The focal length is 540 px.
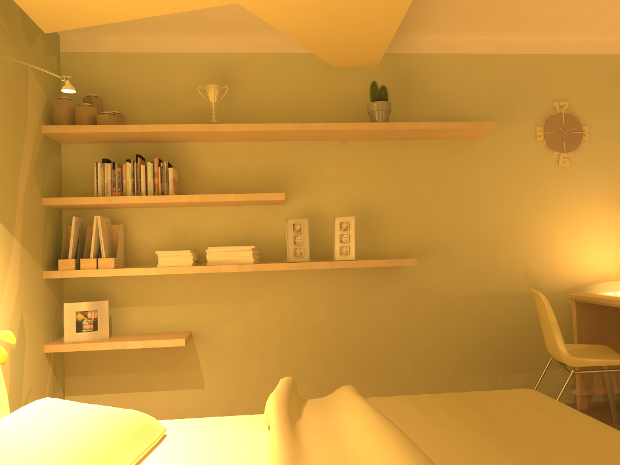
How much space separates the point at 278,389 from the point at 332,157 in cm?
177

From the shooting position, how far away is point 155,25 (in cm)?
317

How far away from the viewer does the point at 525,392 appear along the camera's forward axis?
220 cm

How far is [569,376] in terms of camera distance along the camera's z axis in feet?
8.82

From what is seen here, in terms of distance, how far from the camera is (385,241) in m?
3.41

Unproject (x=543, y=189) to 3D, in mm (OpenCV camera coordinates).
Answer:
(1533, -280, 3526)

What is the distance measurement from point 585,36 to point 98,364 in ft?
12.3

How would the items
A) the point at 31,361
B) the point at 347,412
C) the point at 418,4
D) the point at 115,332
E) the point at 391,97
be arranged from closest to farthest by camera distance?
the point at 347,412 < the point at 31,361 < the point at 418,4 < the point at 115,332 < the point at 391,97

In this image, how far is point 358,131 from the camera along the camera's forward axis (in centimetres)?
316

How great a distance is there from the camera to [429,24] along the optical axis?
3285 millimetres

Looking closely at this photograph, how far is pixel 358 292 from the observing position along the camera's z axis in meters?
3.38

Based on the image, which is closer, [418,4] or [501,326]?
[418,4]

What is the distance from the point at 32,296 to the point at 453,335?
246cm

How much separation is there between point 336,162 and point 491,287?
4.21ft

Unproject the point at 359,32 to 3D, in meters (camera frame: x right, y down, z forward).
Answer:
(0.25, -1.03, 2.76)

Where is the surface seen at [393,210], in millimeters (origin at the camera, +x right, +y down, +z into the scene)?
(531, -141, 3425)

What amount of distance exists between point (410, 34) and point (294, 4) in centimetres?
125

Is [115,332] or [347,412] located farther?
[115,332]

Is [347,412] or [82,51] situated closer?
[347,412]

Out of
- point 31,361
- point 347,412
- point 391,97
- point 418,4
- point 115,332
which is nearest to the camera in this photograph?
point 347,412

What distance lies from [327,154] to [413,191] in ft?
1.98

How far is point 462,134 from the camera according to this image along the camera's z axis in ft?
10.9

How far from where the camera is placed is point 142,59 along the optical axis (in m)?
3.32
